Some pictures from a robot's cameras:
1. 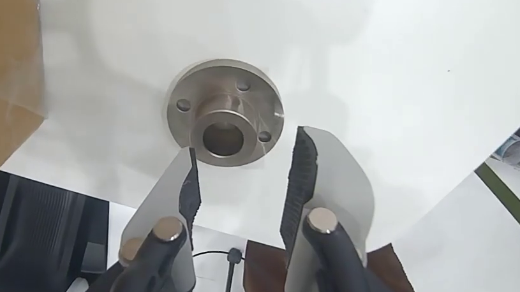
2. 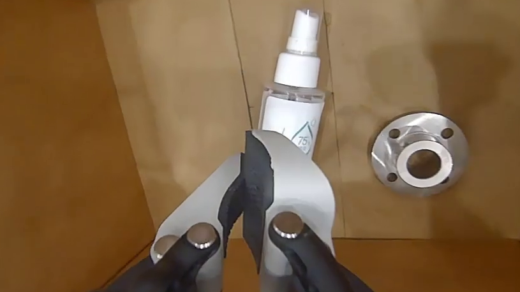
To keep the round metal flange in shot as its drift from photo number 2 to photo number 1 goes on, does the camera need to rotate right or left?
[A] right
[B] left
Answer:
B
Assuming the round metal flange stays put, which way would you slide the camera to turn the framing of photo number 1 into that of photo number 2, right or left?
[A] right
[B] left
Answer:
B
